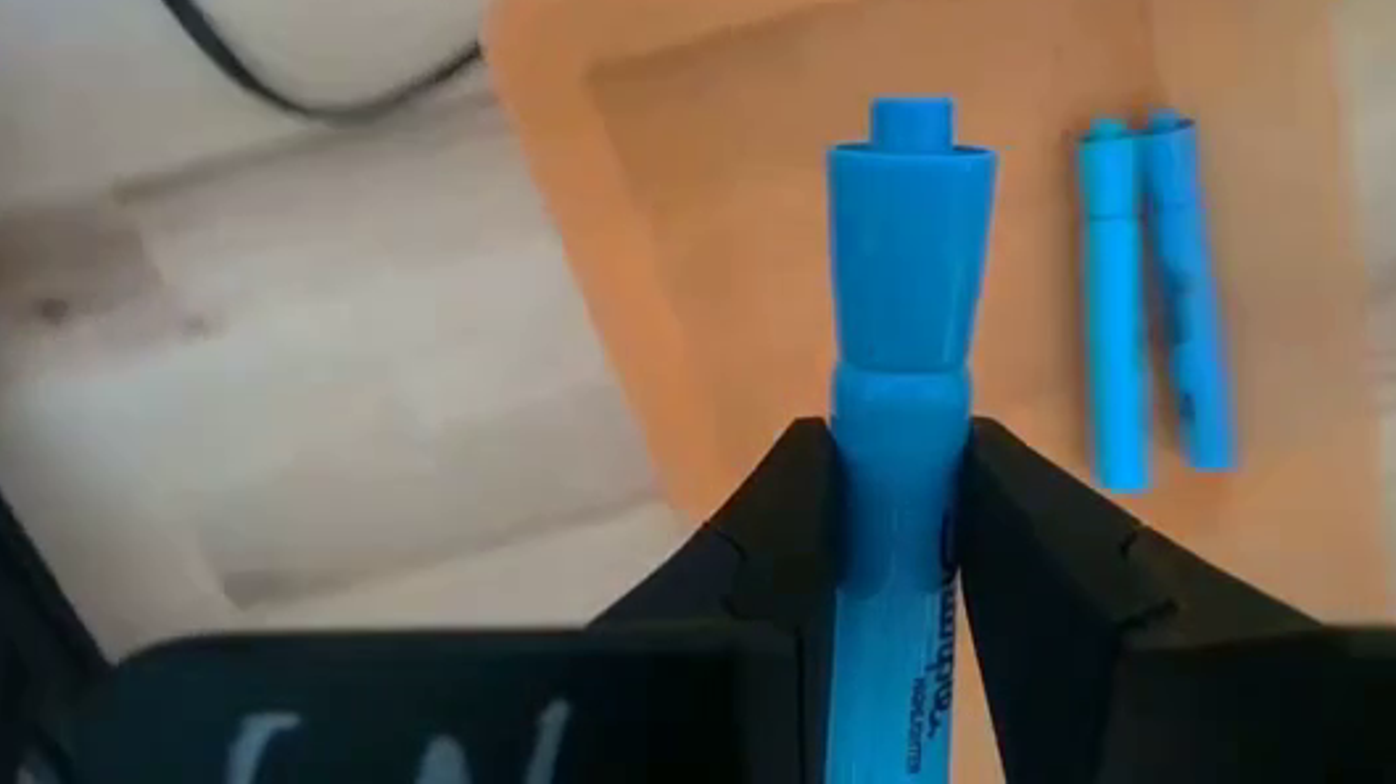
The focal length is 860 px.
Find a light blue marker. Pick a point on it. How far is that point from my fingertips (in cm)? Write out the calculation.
Where the fingertips would meet: pixel (901, 466), depth ≈ 11.0 cm
Light blue marker: pixel (909, 336), depth ≈ 8.9 cm
Forward = object depth − fingertip depth = 8.9 − 11.0 = -2.1 cm
Right of the fingertips ≈ -0.1 cm
Down from the fingertips ≈ -1.7 cm
Straight-line distance = √(forward² + right² + down²) = √((-2.1)² + (-0.1)² + (-1.7)²) = 2.7 cm
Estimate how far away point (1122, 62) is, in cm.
26.0
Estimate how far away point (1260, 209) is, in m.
0.28
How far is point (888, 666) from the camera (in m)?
0.10
